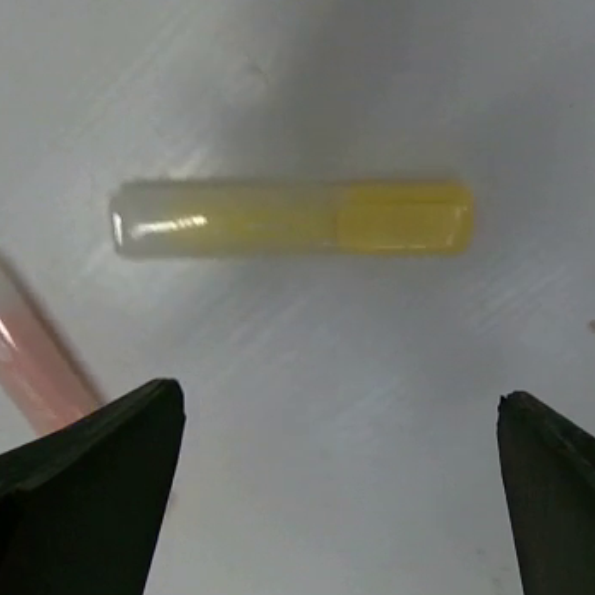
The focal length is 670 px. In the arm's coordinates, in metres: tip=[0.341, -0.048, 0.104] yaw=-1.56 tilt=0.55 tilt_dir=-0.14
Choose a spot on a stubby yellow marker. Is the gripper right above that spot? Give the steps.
Stubby yellow marker: pixel (291, 217)
Spot straight below the gripper: (325, 284)
Error right in the picture ≈ -0.011 m
Error up in the picture ≈ 0.025 m
Picture right, in the arm's axes = (cos(yaw), sin(yaw)) = (cos(-1.56), sin(-1.56)) = (0.011, -1.000)
Picture up, in the arm's axes = (-sin(yaw), cos(yaw)) = (1.000, 0.011)
Move = error right · picture right + error up · picture up = -0.011 · (0.011, -1.000) + 0.025 · (1.000, 0.011) = (0.025, 0.011) m
Goal = tip + move = (0.341, -0.048) + (0.025, 0.011) = (0.366, -0.037) m
Distance to move = √(0.025² + 0.011²) = 0.027 m
Lined up (within 0.02 m)? 0.027 ≥ 0.02, so no
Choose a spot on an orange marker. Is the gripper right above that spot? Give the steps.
Orange marker: pixel (14, 346)
Spot straight below the gripper: (325, 284)
Error right in the picture ≈ -0.109 m
Error up in the picture ≈ -0.020 m
Picture right, in the arm's axes = (cos(yaw), sin(yaw)) = (cos(-1.56), sin(-1.56)) = (0.011, -1.000)
Picture up, in the arm's axes = (-sin(yaw), cos(yaw)) = (1.000, 0.011)
Move = error right · picture right + error up · picture up = -0.109 · (0.011, -1.000) + (-0.020) · (1.000, 0.011) = (-0.021, 0.109) m
Goal = tip + move = (0.341, -0.048) + (-0.021, 0.109) = (0.320, 0.061) m
Distance to move = √((-0.021)² + 0.109²) = 0.111 m
Lined up (within 0.02 m)? 0.111 ≥ 0.02, so no
